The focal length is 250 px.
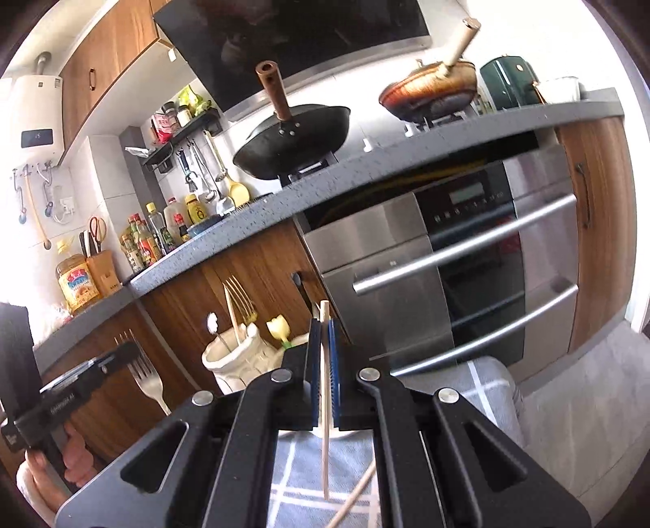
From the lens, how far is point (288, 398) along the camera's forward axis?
7.4cm

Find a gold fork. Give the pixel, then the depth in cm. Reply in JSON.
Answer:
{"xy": [240, 301], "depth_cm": 48.0}

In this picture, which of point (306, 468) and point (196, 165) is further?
point (196, 165)

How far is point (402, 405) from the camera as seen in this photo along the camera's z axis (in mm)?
62

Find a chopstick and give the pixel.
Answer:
(324,447)

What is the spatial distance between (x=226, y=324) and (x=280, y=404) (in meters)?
0.481

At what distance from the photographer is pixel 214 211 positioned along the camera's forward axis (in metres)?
0.980

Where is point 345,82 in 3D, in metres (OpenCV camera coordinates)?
(0.093, -0.715, 0.778)

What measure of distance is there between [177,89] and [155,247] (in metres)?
0.743

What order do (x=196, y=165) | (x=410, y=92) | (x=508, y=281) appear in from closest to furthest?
(x=508, y=281) < (x=410, y=92) < (x=196, y=165)

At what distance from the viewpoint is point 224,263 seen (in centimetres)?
45.5

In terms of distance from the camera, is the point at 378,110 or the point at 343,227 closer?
the point at 343,227

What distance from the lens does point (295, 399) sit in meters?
0.073

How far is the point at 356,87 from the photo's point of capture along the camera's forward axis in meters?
0.781

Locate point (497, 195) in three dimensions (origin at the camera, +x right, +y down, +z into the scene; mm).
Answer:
(315, -127, 355)

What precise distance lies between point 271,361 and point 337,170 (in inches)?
10.88

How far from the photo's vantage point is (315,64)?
702mm

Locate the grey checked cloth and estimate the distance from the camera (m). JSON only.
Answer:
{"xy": [488, 382], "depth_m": 0.227}

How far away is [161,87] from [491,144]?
1.238 meters

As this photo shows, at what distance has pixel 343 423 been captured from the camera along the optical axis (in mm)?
66
